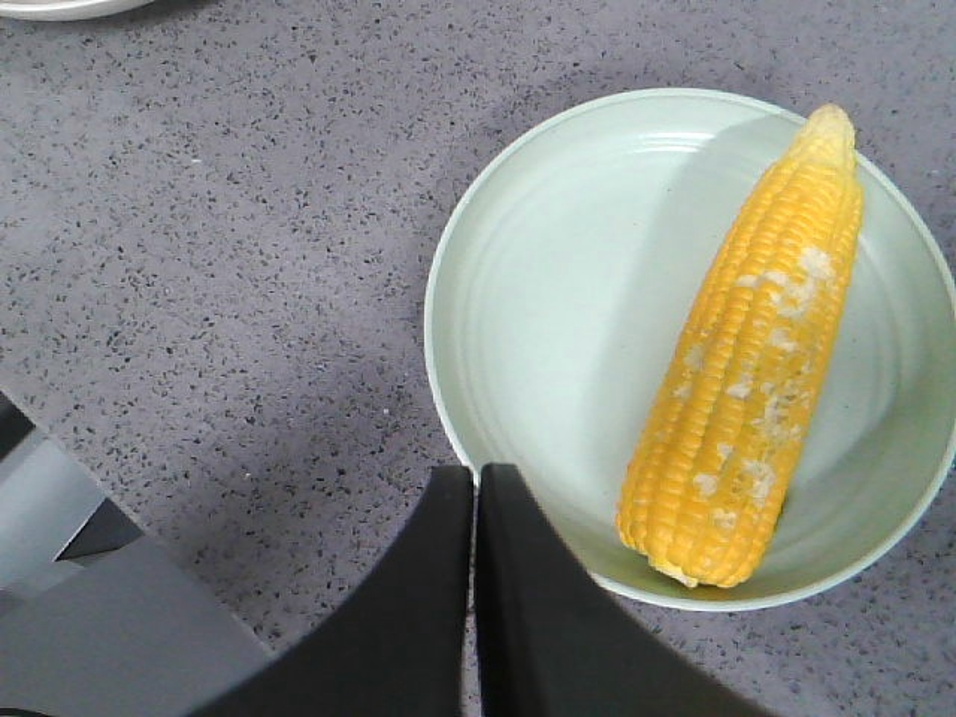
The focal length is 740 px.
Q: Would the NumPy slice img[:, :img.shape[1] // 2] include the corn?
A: no
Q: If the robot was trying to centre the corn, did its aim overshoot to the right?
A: no
